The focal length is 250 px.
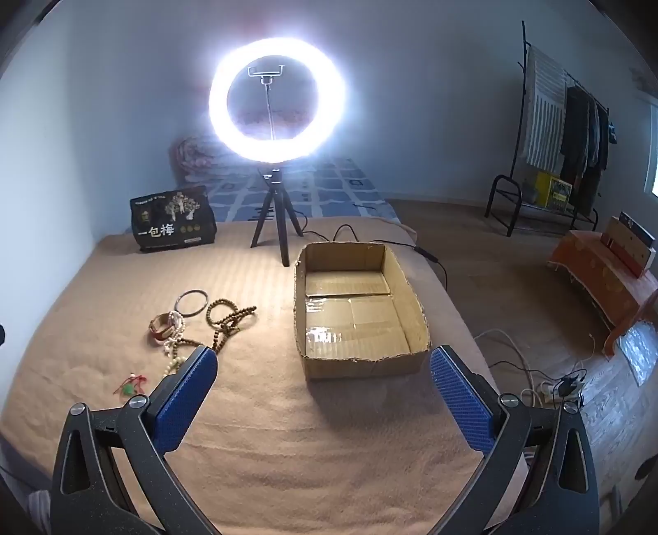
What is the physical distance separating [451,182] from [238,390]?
6.699 ft

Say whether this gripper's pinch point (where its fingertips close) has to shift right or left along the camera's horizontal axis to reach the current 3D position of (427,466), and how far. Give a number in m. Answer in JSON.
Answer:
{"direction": "right", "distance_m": 0.119}

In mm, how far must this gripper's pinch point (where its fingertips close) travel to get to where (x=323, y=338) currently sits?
248

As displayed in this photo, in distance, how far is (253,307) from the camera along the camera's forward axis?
1.347 feet

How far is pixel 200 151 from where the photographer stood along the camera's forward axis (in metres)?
1.05

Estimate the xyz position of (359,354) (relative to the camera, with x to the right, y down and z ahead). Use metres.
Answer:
(0.050, 0.115, 0.346)

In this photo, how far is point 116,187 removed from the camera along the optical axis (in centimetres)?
66.0

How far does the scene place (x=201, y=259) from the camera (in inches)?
21.69

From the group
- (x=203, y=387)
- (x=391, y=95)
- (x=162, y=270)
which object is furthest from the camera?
(x=391, y=95)

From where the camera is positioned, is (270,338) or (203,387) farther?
(270,338)

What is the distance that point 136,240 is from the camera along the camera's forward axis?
0.54 metres

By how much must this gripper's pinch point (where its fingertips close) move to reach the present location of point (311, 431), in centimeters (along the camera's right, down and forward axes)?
(-1.7, 15.1, 13.0)

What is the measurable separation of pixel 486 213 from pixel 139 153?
222.4cm

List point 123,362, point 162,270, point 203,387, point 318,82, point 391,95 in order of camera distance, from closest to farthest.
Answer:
1. point 203,387
2. point 123,362
3. point 318,82
4. point 162,270
5. point 391,95

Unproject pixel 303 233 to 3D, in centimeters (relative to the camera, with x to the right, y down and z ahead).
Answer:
(-5.4, -10.4, 65.2)

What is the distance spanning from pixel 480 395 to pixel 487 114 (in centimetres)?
220.8

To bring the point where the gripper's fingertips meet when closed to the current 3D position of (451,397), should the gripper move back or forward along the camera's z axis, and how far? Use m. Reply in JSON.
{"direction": "back", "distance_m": 0.048}

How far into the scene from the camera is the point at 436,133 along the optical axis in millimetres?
1524

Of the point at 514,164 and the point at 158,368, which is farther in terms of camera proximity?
the point at 514,164

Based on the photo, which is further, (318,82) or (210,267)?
(210,267)

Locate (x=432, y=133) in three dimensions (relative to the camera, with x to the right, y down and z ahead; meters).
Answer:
(0.793, -1.023, 1.530)

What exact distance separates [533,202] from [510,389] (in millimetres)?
1563

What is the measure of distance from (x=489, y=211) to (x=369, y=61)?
140.6 cm

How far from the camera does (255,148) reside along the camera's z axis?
0.45m

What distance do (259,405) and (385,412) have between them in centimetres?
16.0

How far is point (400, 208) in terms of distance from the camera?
1702 mm

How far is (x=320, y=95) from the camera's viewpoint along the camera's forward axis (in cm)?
37.5
